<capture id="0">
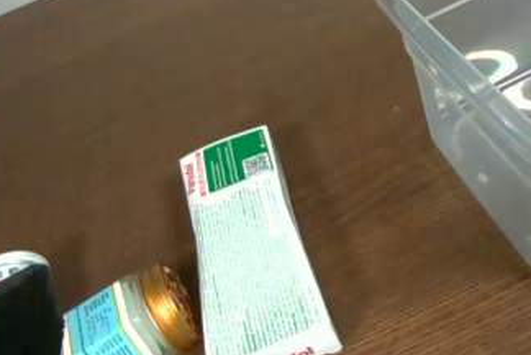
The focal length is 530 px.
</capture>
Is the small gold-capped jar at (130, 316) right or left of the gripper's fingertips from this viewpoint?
left
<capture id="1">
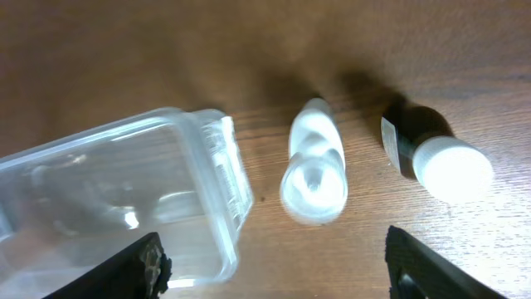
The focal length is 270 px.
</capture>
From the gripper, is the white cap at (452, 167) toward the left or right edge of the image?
right
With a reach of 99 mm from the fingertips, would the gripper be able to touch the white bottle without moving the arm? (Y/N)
Y
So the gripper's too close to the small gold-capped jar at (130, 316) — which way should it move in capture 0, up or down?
up
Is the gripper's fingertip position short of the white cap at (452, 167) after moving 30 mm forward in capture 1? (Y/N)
Y
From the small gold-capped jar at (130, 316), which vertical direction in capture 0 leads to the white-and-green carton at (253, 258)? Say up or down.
up
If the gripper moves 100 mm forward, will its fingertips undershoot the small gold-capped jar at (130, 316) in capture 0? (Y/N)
N
